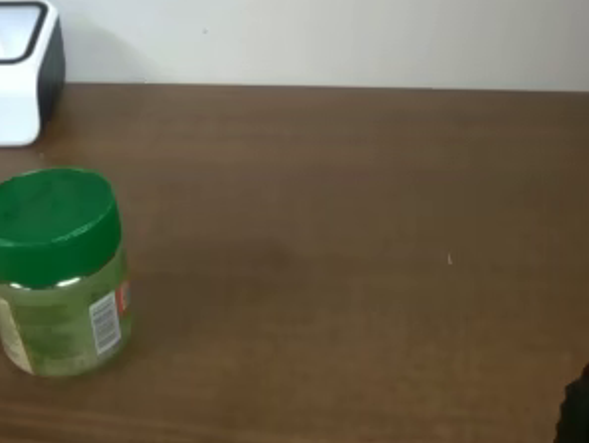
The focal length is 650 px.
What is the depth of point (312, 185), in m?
0.470
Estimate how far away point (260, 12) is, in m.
0.595
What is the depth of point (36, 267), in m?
0.279
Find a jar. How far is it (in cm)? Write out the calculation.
Position in the image: (46, 217)
Endpoints: (36, 171), (73, 374)
Apparent span = √((73 − 36)² + (374 − 171)²) = 206 px
True span ≈ 10.0 cm
Distance = focal length × true span / apparent span = 650 × 10.0 / 206 = 31.6 cm
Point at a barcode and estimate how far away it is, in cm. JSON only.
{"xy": [108, 330], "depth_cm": 31.1}
